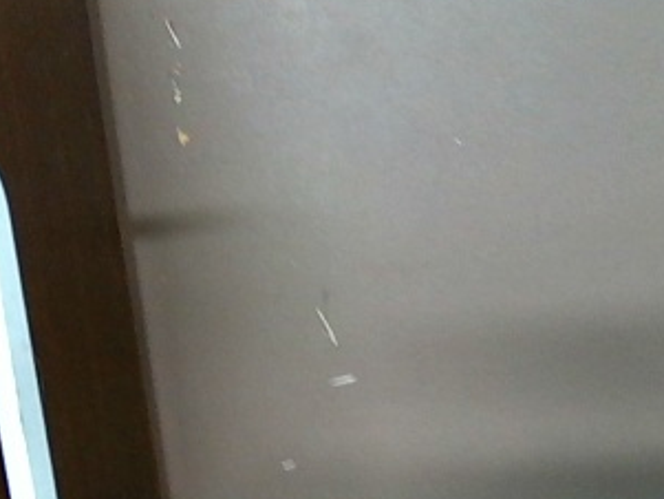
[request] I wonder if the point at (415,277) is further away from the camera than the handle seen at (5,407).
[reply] Yep.
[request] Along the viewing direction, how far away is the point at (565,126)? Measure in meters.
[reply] Approximately 0.342 m.
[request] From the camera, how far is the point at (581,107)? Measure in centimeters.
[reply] Approximately 34.0 cm.
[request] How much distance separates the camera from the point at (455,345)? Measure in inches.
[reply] Approximately 14.2 in.
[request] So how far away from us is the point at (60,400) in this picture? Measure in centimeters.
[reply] Approximately 30.2 cm.
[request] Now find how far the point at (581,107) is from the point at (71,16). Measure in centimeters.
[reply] Approximately 20.9 cm.
